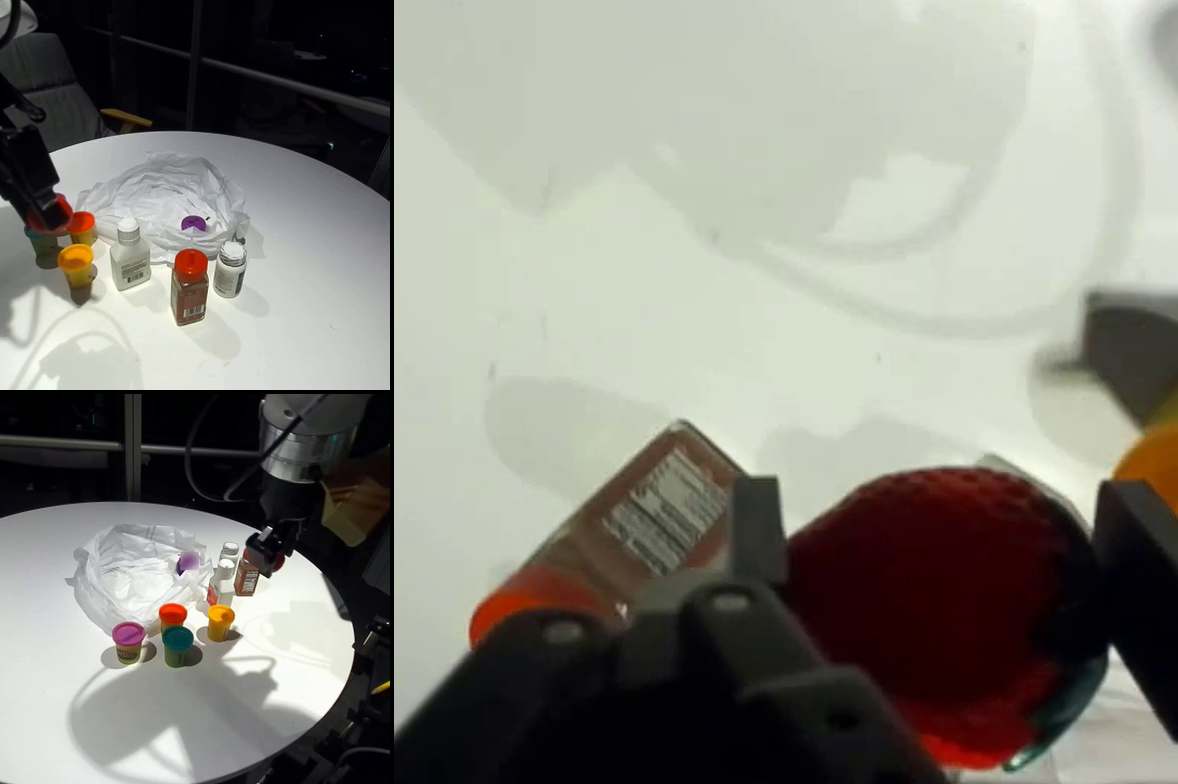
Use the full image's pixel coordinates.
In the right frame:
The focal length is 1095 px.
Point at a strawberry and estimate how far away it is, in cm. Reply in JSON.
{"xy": [926, 598], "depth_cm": 15.2}
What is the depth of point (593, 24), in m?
0.34
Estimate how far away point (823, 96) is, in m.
0.32
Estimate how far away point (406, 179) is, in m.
0.40
